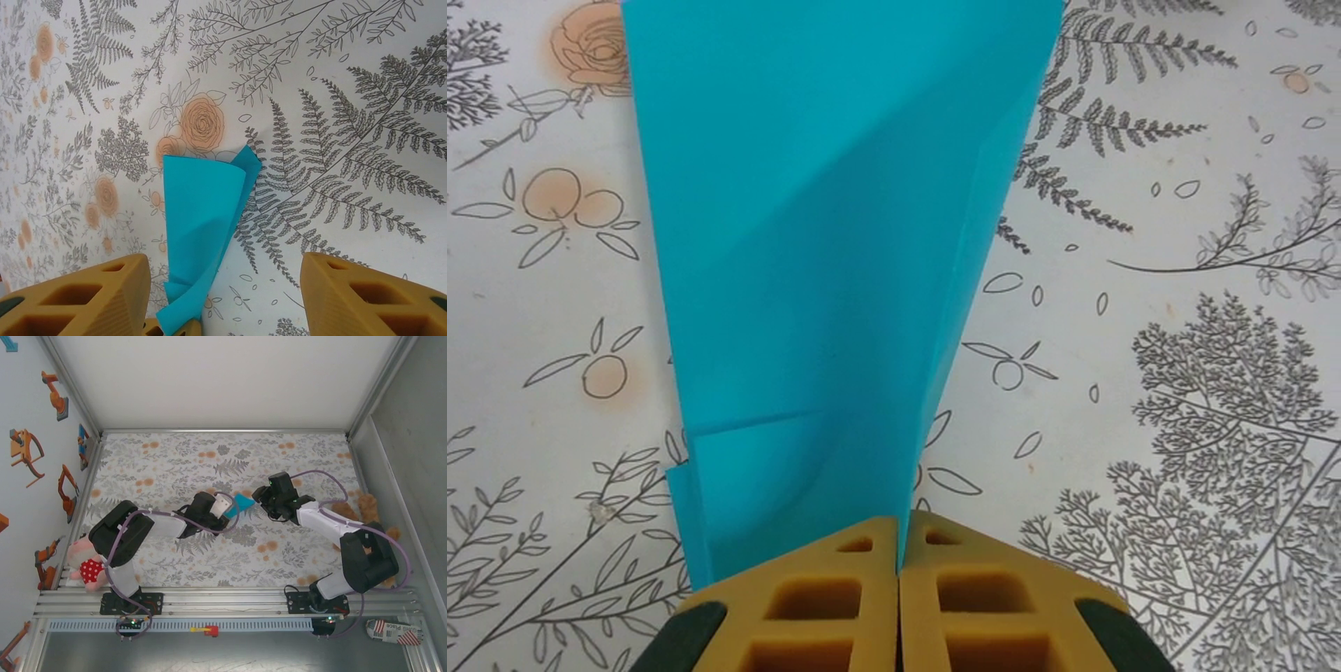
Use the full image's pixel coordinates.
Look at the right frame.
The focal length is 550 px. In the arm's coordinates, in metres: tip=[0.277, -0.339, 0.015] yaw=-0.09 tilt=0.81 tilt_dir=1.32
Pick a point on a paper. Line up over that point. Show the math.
Paper: at (839, 267)
Spot straight below the gripper: (891, 541)
Gap right in the picture ≈ -0.012 m
Gap up in the picture ≈ 0.051 m
Picture right, in the arm's axes = (cos(yaw), sin(yaw)) = (cos(-0.09), sin(-0.09)) = (0.996, -0.090)
Picture up, in the arm's axes = (-sin(yaw), cos(yaw)) = (0.090, 0.996)
Move = gap right · picture right + gap up · picture up = -0.012 · (0.996, -0.090) + 0.051 · (0.090, 0.996) = (-0.007, 0.052) m
Goal = tip + move = (0.277, -0.339) + (-0.007, 0.052) = (0.270, -0.287) m
Length of the move = √((-0.007)² + 0.052²) = 0.052 m
Lined up before the move (within 0.02 m)? 0.052 ≥ 0.02, so no
